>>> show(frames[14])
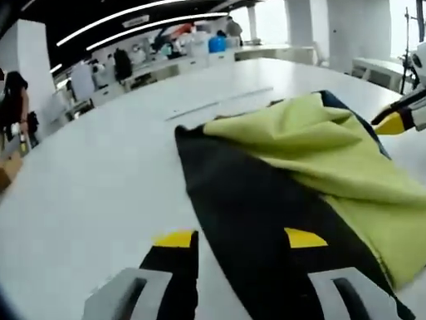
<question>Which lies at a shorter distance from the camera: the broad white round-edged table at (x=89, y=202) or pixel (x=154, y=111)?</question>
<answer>The nearer to the camera, of the broad white round-edged table at (x=89, y=202) and pixel (x=154, y=111), is the broad white round-edged table at (x=89, y=202).</answer>
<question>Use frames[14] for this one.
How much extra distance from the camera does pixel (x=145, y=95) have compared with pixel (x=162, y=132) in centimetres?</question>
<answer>From the camera, pixel (x=145, y=95) is more distant than pixel (x=162, y=132) by 31.2 centimeters.</answer>
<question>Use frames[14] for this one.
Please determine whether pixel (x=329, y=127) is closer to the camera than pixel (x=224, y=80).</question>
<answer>yes</answer>
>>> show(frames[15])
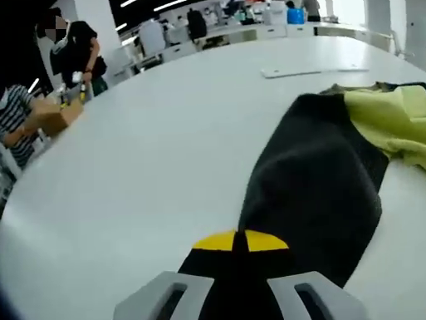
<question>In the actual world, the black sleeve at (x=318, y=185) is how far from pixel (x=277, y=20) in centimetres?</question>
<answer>The 3D distance between the black sleeve at (x=318, y=185) and pixel (x=277, y=20) comes to 240.2 centimeters.</answer>
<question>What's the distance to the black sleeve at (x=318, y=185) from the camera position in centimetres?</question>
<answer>The black sleeve at (x=318, y=185) appears at a camera distance of 12.6 centimeters.</answer>
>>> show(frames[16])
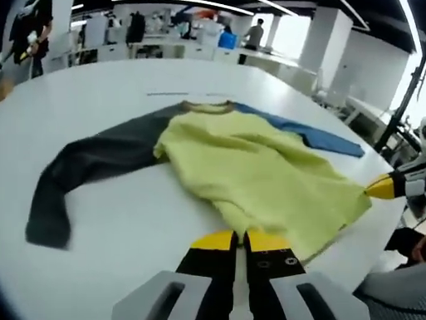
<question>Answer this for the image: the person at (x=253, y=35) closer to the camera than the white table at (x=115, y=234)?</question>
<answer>no</answer>
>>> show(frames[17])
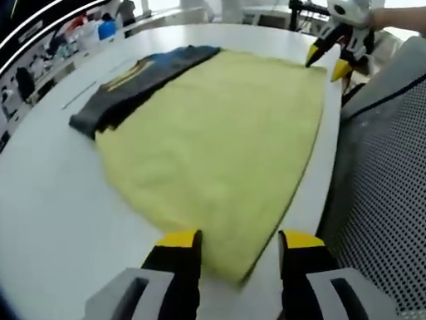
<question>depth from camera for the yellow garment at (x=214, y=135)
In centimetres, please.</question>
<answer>The yellow garment at (x=214, y=135) sits 18.9 centimeters from the camera.</answer>
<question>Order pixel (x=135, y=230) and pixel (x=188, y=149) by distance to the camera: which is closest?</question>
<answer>Between pixel (x=135, y=230) and pixel (x=188, y=149), the one more in the foreground is pixel (x=135, y=230).</answer>
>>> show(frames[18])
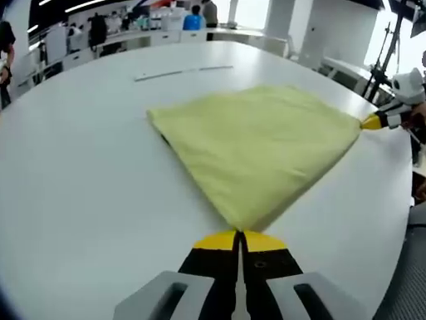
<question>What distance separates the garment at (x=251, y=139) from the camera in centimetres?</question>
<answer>Relative to the camera, the garment at (x=251, y=139) sits at a depth of 21.7 centimeters.</answer>
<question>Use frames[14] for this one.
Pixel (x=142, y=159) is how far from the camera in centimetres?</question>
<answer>The camera sees pixel (x=142, y=159) at a depth of 26.9 centimeters.</answer>
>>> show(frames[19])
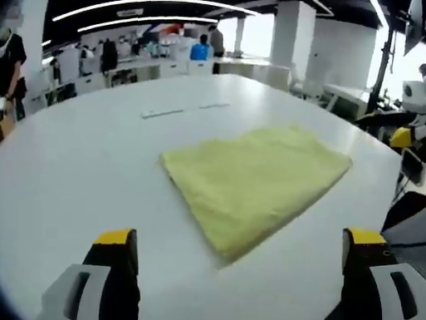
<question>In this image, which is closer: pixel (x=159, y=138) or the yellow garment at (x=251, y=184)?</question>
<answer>Weighing pixel (x=159, y=138) against the yellow garment at (x=251, y=184) for camera distance, the nearer is the yellow garment at (x=251, y=184).</answer>
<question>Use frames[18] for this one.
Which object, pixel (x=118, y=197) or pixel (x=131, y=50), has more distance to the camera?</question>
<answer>In terms of distance to the camera, between pixel (x=118, y=197) and pixel (x=131, y=50) the larger belongs to pixel (x=131, y=50).</answer>
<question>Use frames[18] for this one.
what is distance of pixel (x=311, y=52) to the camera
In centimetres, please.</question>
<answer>The distance between the lens and pixel (x=311, y=52) is 342.0 centimeters.</answer>
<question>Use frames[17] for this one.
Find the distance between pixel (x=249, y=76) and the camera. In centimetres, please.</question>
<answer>The depth at pixel (x=249, y=76) is 26.6 centimeters.</answer>
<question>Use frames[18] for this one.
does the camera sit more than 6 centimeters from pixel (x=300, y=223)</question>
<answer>yes</answer>
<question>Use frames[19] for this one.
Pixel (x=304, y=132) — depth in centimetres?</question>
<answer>The camera sees pixel (x=304, y=132) at a depth of 43.8 centimeters.</answer>
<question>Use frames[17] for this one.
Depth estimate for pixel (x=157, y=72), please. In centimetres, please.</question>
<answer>The depth of pixel (x=157, y=72) is 30.8 centimeters.</answer>
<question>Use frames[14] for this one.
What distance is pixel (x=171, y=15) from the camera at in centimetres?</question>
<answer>The picture puts pixel (x=171, y=15) at a depth of 424.4 centimeters.</answer>
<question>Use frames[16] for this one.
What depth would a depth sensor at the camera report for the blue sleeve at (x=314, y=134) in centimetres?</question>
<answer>The blue sleeve at (x=314, y=134) lies at roughly 41.1 centimeters from the camera.</answer>
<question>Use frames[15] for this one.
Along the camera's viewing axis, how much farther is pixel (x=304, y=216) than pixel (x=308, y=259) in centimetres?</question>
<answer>Measured from the camera, pixel (x=304, y=216) sits behind pixel (x=308, y=259) by 2.1 centimeters.</answer>
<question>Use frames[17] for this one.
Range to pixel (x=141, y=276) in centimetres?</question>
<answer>Pixel (x=141, y=276) is at a depth of 6.1 centimeters.</answer>
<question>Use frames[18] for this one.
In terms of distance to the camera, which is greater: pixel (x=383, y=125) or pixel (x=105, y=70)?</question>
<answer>Of pixel (x=383, y=125) and pixel (x=105, y=70), the more remote from the camera is pixel (x=105, y=70).</answer>
